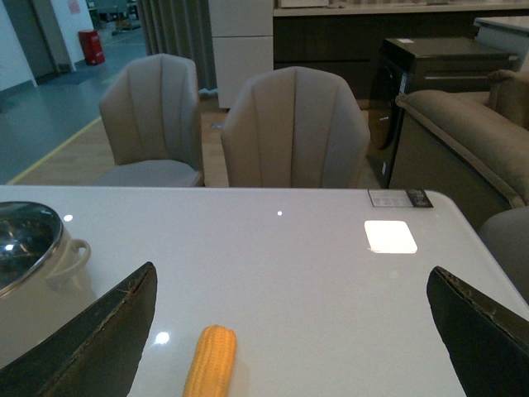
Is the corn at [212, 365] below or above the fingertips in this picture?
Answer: below
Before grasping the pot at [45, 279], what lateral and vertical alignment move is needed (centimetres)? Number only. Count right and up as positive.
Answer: -27.6, -21.0
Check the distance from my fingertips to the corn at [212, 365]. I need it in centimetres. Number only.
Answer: 33.4
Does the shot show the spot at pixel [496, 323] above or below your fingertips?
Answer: below
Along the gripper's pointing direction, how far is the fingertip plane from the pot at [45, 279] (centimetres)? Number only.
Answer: 22.0
